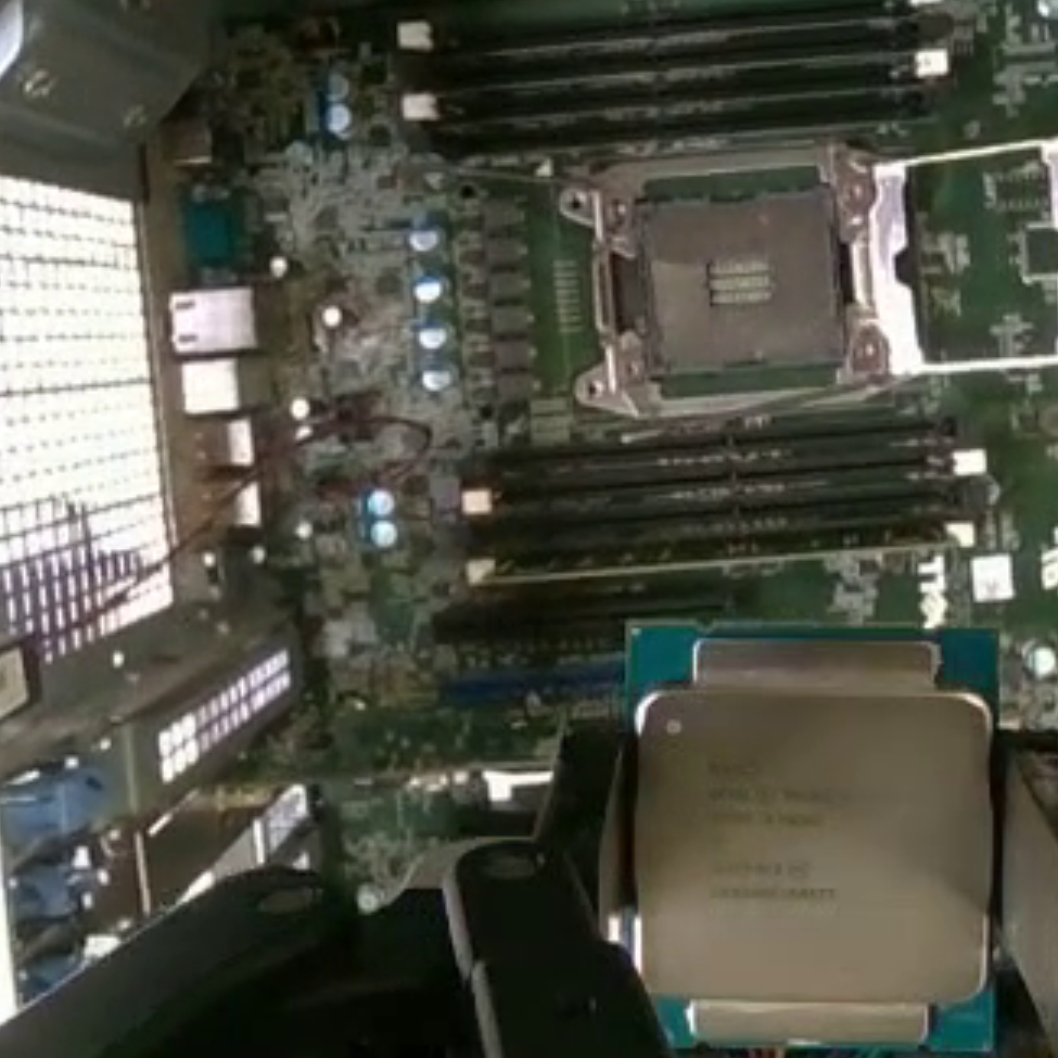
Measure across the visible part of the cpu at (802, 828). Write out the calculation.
True size ≈ 4.9 cm
Edges: (799, 1044), (805, 637)
Size in the image = √((805 − 799)² + (1044 − 637)²) = 407 px
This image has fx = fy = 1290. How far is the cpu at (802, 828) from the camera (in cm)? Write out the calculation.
Distance = focal length × true size / size in the image = 1290 × 4.9 / 407 = 15.5 cm
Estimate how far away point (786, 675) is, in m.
0.16
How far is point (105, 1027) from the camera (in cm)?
8.4
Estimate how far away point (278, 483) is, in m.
0.39
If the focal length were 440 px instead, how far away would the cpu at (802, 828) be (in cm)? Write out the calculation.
Distance = focal length × true size / size in the image = 440 × 4.9 / 407 = 5.3 cm
